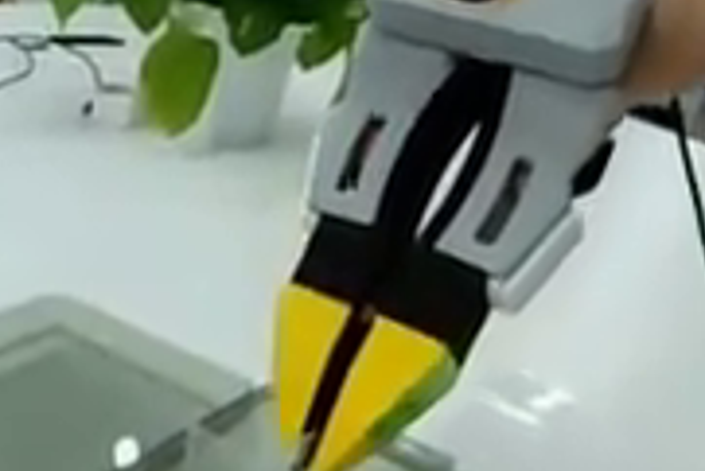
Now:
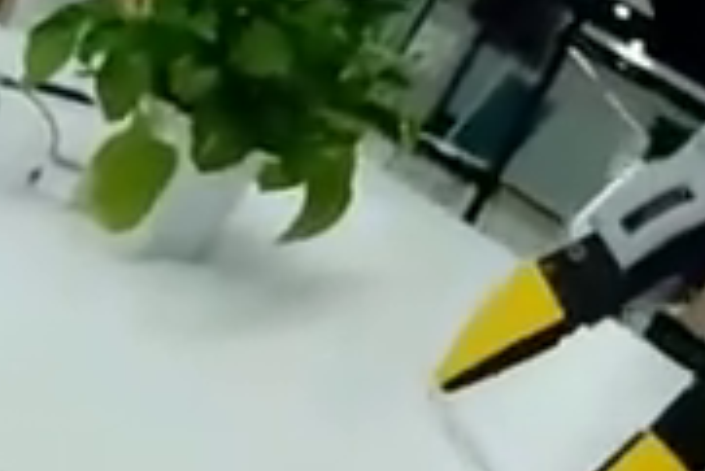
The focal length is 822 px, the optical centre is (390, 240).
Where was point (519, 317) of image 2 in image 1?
moved
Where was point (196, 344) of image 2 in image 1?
[282, 209]
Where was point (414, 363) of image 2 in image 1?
hidden
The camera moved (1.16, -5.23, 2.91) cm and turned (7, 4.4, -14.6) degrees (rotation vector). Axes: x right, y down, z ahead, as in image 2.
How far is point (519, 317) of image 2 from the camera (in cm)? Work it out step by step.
In image 1: it moved, so can't triangulate
Depth ≈ 24.1 cm
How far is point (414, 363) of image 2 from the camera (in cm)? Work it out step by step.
In image 1: hidden, so can't triangulate
Depth ≈ 82.6 cm
